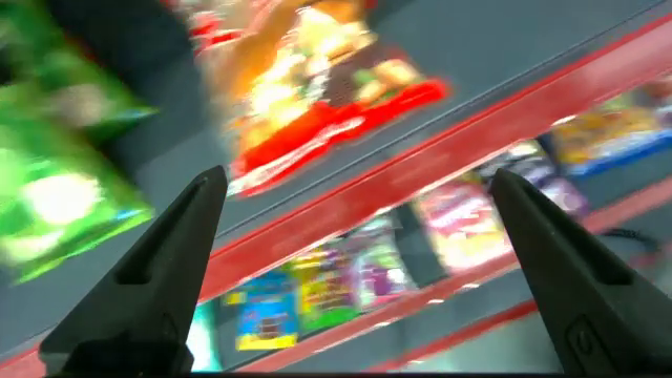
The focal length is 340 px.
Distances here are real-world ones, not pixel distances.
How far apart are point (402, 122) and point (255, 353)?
58.1 centimetres

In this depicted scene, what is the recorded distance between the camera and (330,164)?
0.266 meters

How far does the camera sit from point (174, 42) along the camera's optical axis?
0.416 metres

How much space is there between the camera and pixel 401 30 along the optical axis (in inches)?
11.86

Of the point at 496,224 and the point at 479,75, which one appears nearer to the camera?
the point at 479,75

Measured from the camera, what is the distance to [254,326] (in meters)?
0.652

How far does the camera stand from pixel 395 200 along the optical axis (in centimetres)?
26.4

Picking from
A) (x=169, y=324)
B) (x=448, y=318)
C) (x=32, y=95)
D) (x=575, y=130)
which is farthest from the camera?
(x=448, y=318)

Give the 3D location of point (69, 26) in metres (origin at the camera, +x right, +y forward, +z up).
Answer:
(-0.292, 0.379, 0.189)

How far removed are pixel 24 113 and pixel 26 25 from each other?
10.2 centimetres

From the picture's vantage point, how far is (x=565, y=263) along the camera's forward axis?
0.283ft

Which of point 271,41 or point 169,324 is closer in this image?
point 169,324

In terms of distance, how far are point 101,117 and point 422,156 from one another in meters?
0.352

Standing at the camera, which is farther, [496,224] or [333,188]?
[496,224]

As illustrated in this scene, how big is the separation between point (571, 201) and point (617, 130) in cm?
13.5

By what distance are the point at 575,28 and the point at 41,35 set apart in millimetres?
471

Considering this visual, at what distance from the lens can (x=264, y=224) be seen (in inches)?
10.62

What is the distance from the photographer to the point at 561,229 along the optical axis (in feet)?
0.312

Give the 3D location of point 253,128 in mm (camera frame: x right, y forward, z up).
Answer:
(-63, 266, 53)

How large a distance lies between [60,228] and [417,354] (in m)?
0.835

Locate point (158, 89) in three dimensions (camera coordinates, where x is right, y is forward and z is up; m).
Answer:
(-0.214, 0.417, 0.131)

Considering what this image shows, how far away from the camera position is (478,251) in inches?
22.79

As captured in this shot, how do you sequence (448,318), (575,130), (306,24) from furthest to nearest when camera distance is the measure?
1. (448,318)
2. (575,130)
3. (306,24)
